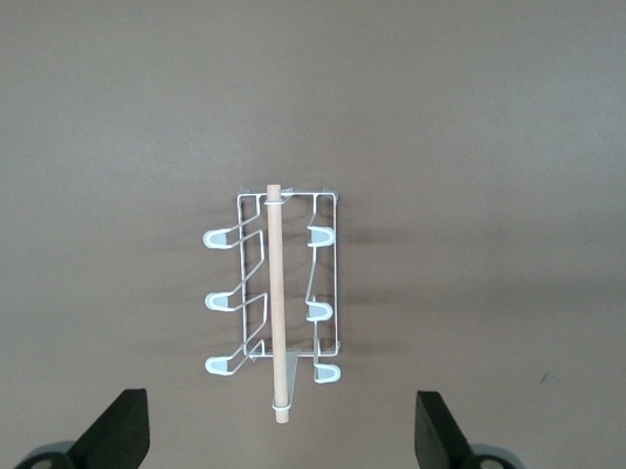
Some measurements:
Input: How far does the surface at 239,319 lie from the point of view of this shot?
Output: The depth is 642 mm.
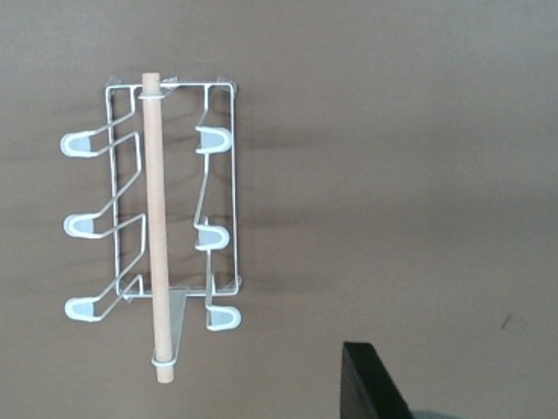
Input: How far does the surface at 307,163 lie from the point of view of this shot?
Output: The depth is 630 mm.
